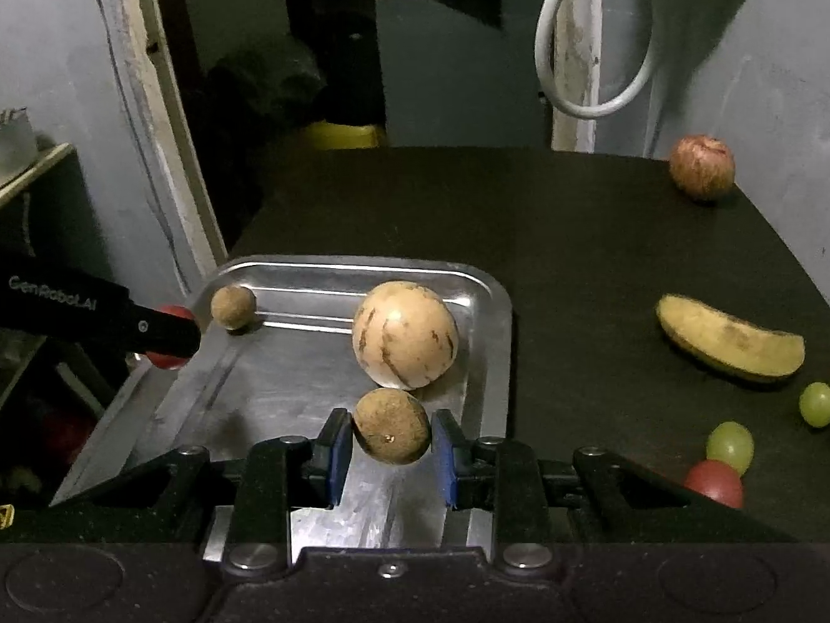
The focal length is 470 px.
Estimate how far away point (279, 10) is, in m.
1.645
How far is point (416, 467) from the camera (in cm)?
20.9
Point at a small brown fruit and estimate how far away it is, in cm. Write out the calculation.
Pixel: (391, 420)
Edge pixels: (391, 388), (391, 463)
Size in the image = 463 − 388 = 75 px
Actual size ≈ 2.5 cm
Distance from the camera = focal length × actual size / size in the image = 470 × 2.5 / 75 = 15.7 cm
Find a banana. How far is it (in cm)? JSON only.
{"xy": [745, 350], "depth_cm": 20.2}
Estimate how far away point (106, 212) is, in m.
0.892
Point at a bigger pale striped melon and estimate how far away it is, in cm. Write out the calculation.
Pixel: (405, 336)
Edge pixels: (352, 335), (458, 335)
Size in the image = 458 − 352 = 106 px
Actual size ≈ 5.2 cm
Distance from the camera = focal length × actual size / size in the image = 470 × 5.2 / 106 = 23.1 cm
